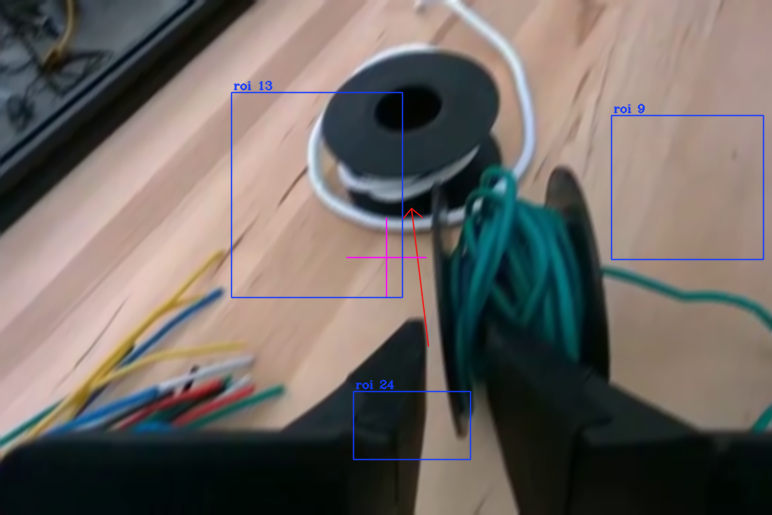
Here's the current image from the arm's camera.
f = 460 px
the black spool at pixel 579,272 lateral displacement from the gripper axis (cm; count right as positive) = 2.8
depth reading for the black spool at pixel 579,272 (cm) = 10.5
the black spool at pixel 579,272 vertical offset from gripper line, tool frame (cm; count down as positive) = -1.7
